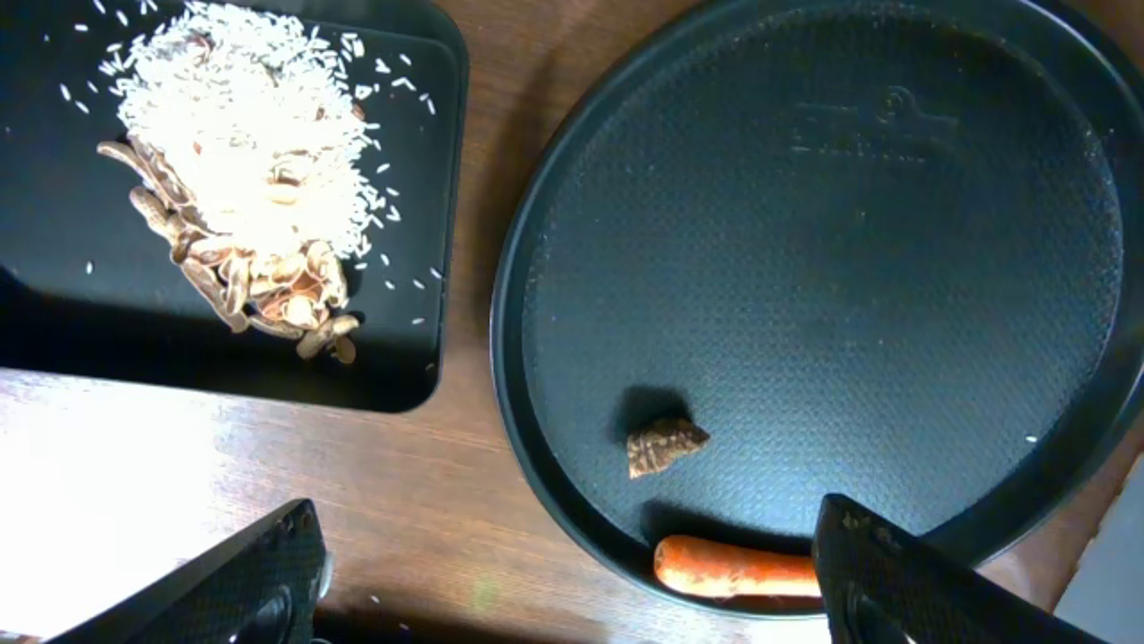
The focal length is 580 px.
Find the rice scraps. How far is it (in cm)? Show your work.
Location: (235, 124)
Opposite edges: (99, 151), (379, 201)
Apparent size = √((379 - 99)² + (201 - 151)²) = 284 px
Real size ≈ 13.6 cm
Distance = focal length × real size / apparent size = 580 × 13.6 / 284 = 27.8 cm
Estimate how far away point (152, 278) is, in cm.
30.0
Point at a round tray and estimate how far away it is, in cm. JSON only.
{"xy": [858, 269], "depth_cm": 31.4}
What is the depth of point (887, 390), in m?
0.34
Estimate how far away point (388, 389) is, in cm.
31.2
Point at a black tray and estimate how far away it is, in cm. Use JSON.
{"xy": [52, 306], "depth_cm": 30.4}
